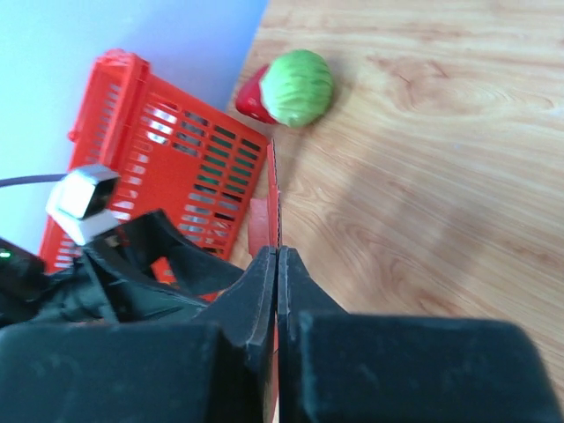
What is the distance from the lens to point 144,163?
1.585ft

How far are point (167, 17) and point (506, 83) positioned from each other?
609mm

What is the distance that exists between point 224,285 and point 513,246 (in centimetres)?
26.5

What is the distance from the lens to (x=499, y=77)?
13.48 inches

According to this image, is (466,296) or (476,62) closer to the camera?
(466,296)

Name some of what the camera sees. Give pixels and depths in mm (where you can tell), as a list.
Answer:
- sheet (274, 207)
- green ball (297, 86): 468 mm

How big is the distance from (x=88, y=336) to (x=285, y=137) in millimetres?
562

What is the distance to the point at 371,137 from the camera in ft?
1.471

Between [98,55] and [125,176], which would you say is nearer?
[125,176]

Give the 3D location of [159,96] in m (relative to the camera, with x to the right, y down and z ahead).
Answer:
(-0.152, -0.143, 0.467)

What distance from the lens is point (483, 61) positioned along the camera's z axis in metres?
0.358

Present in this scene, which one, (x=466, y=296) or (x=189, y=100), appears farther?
(x=189, y=100)

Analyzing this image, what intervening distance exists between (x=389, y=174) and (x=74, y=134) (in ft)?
1.897

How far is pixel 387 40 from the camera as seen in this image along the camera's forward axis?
45.9cm

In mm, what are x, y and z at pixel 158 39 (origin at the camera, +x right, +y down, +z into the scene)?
(-236, -329, 712)

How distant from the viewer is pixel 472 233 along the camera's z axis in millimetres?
333

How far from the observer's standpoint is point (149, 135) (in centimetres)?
47.6

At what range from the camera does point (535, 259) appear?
0.291 m
